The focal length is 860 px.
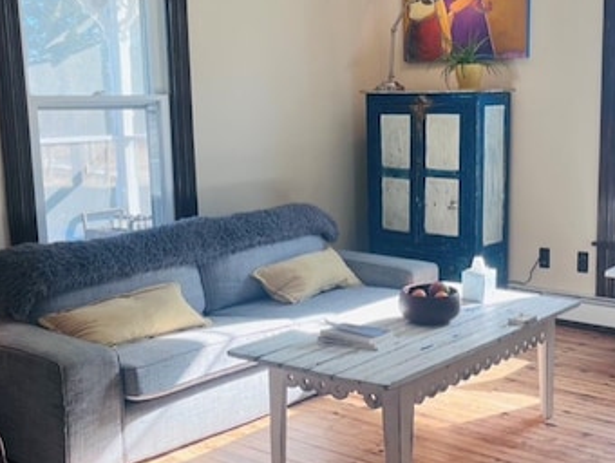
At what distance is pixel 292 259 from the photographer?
4.50 meters

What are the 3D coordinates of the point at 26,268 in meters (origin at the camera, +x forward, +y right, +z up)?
(3.60, -1.13, -0.15)

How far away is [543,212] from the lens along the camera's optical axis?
5071 millimetres

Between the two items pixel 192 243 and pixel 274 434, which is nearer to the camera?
pixel 274 434

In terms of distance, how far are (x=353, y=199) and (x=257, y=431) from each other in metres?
2.31

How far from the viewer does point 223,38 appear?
4.75 metres

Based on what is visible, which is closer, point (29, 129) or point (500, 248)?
point (29, 129)

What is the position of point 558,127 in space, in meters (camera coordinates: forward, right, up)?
(4.95, 1.46, 0.61)

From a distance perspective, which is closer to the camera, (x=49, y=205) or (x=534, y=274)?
(x=49, y=205)

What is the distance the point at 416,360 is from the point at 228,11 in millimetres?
2597

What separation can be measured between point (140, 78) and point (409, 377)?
242cm

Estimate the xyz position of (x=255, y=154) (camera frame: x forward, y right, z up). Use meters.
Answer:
(4.99, -0.29, 0.44)

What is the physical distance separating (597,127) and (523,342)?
76.1 inches

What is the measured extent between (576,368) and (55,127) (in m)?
2.81

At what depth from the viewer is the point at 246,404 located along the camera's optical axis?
3728 millimetres

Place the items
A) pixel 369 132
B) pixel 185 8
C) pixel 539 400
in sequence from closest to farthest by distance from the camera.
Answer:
1. pixel 539 400
2. pixel 185 8
3. pixel 369 132

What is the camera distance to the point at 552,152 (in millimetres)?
4986

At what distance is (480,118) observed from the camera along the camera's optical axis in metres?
4.82

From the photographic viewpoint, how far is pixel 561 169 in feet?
16.3

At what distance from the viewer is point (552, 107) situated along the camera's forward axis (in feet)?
16.3

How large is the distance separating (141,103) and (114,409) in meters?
1.75

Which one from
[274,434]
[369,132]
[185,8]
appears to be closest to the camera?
[274,434]

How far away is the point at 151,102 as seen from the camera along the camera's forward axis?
445 centimetres
